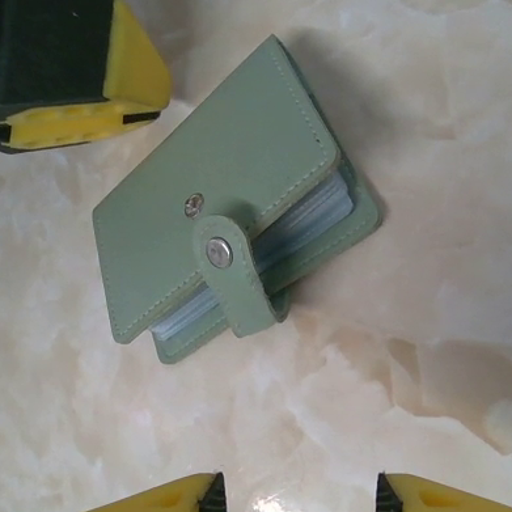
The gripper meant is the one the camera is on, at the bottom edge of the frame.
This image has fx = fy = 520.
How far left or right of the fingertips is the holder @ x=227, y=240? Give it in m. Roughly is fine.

I'd say 0.02 m to the left.

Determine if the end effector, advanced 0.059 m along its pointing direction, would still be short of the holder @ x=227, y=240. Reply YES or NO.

YES.

